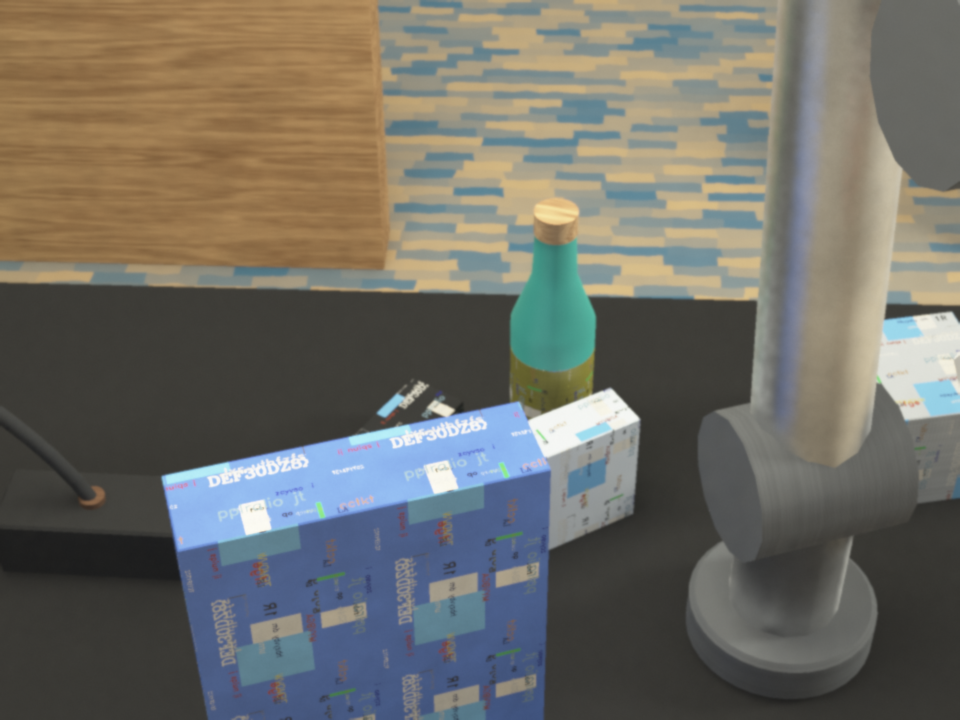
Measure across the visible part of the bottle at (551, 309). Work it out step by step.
Real size ≈ 5.5 cm
Edges: (514, 308), (593, 311)
Size in the image = √((593 - 514)² + (311 - 308)²) = 79 px
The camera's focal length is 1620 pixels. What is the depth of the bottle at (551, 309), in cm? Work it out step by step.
Depth = focal length × real size / size in the image = 1620 × 5.5 / 79 = 112.8 cm
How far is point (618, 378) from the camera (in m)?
1.304
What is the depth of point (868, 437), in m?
0.971
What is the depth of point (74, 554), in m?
1.133
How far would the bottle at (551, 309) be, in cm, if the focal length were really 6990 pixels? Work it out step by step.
Depth = focal length × real size / size in the image = 6990 × 5.5 / 79 = 486.6 cm
